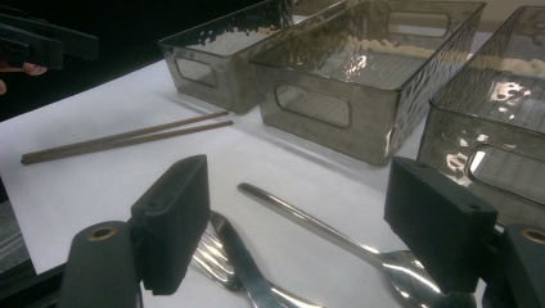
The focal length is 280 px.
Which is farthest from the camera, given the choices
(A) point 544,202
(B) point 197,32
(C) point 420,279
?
(B) point 197,32

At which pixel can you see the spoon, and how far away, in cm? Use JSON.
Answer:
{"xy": [321, 234], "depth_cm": 20.6}

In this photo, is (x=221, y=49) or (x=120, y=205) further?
(x=221, y=49)

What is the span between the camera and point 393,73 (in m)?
0.384

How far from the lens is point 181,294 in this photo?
18.4 cm

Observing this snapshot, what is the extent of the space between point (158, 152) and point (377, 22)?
1.218ft

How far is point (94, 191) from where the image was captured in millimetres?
276

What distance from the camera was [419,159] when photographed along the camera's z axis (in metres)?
0.207

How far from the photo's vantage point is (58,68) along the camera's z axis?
237 mm

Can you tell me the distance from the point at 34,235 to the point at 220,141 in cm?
18.7

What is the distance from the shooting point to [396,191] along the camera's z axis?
3.21 inches

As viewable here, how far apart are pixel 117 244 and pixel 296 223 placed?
0.167 meters

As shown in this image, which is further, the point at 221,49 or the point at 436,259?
the point at 221,49

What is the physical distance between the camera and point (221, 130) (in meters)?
0.333

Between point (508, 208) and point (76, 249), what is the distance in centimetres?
22.7

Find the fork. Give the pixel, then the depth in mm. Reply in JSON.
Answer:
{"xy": [219, 256], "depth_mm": 202}

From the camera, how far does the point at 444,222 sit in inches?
2.49

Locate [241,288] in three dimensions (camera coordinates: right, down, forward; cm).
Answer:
(-2.0, 8.7, 18.1)

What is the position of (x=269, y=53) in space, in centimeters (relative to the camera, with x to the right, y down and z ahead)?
(-0.3, -11.0, 30.4)
